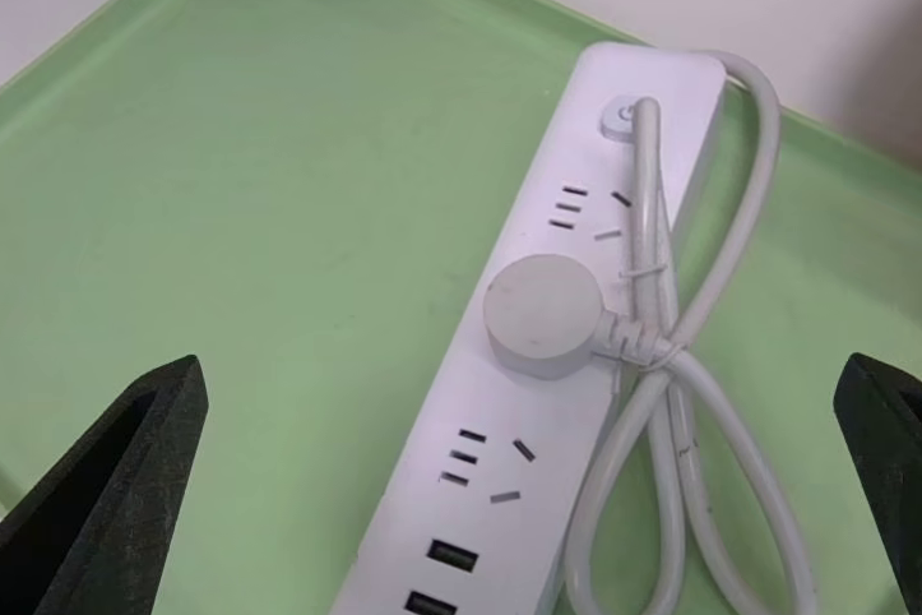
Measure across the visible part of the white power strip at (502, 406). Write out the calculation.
Physical size ≈ 4.7 cm
Edge pixels: (434, 376), (593, 448)
Apparent size = √((593 − 434)² + (448 − 376)²) = 175 px
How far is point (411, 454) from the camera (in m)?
0.221
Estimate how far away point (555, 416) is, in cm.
21.8
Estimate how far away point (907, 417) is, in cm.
9.9
